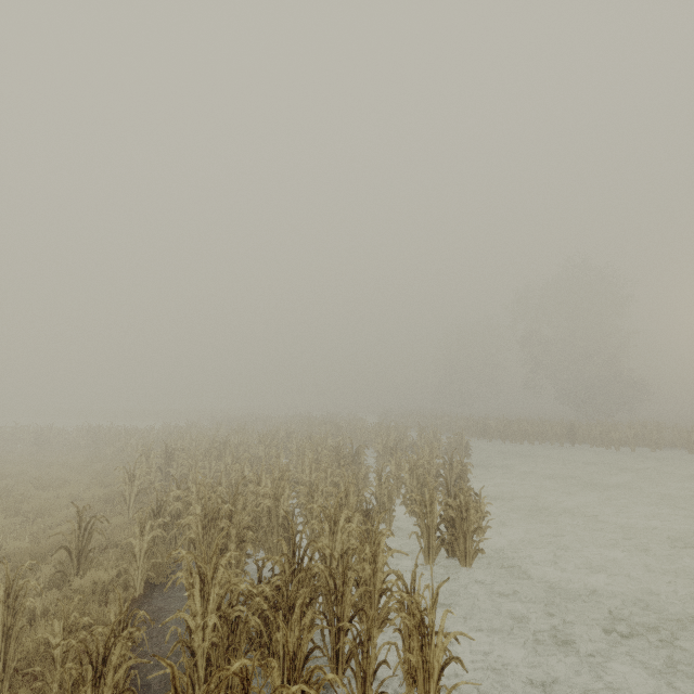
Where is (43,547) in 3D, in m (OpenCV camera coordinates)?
(-6.47, 4.27, 7.41)

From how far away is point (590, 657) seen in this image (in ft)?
17.3

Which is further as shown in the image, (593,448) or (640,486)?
(593,448)

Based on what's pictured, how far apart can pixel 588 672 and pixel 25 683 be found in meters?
7.68

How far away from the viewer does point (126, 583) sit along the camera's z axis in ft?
21.5

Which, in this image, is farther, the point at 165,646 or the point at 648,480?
the point at 648,480

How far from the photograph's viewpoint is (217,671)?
256cm

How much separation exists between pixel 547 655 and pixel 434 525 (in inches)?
108

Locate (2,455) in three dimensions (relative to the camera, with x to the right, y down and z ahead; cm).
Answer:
(-1891, 599, 1906)

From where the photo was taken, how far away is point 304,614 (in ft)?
15.6

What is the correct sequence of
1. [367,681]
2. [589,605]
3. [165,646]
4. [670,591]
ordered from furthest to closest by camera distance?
[670,591] > [589,605] > [165,646] > [367,681]

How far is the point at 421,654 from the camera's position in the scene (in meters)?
3.99

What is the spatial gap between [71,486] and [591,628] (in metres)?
15.2

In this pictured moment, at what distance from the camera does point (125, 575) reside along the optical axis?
6.43 meters

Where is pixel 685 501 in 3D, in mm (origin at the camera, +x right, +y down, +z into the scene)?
(12581, 5737, 12883)

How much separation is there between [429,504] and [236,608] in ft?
16.6

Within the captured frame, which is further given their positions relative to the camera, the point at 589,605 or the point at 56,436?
the point at 56,436

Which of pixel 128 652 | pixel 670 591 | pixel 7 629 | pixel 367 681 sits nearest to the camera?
pixel 128 652

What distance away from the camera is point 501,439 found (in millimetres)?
26625

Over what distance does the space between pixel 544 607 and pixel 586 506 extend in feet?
24.7

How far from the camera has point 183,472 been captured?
38.4ft
